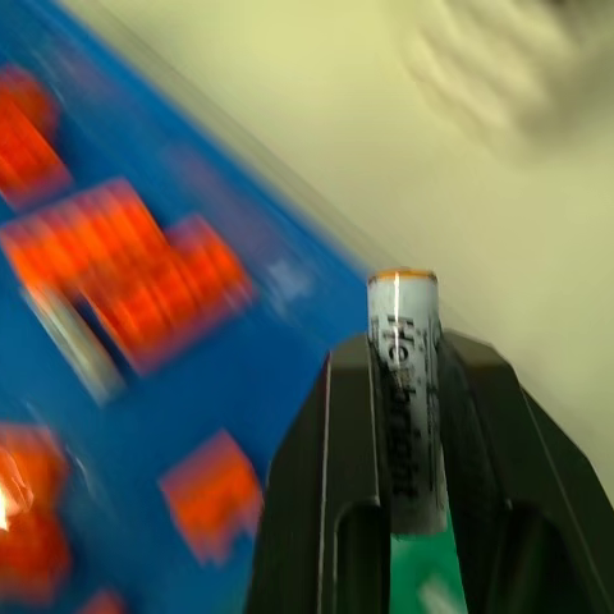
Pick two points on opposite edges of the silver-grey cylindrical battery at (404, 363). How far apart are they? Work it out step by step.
True size: about 4.6 cm
Opposite edges: (401, 270), (412, 535)
Size in the image = sqrt((412 - 401)^2 + (535 - 270)^2) = 265 px
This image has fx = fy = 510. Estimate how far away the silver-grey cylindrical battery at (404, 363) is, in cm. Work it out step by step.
Depth = focal length * true size / size in the image = 510 * 4.6 / 265 = 8.9 cm
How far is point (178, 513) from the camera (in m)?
0.19
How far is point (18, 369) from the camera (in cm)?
20.2
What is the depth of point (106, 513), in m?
0.19
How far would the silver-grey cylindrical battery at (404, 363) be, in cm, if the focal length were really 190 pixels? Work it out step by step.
Depth = focal length * true size / size in the image = 190 * 4.6 / 265 = 3.3 cm
